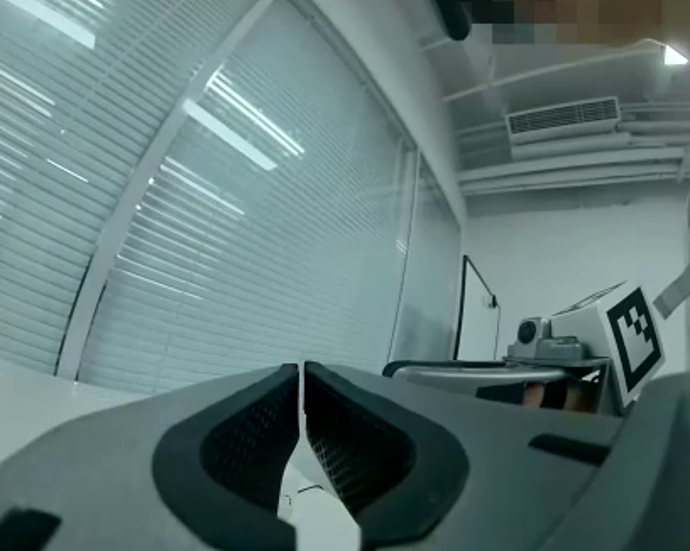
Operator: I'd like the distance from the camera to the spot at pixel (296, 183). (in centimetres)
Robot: About 65.9 centimetres.
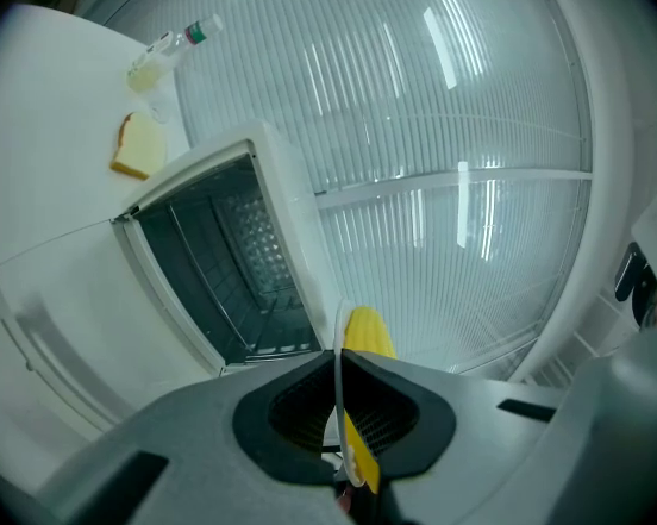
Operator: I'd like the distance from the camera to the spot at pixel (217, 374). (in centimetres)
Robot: About 30.4 centimetres.
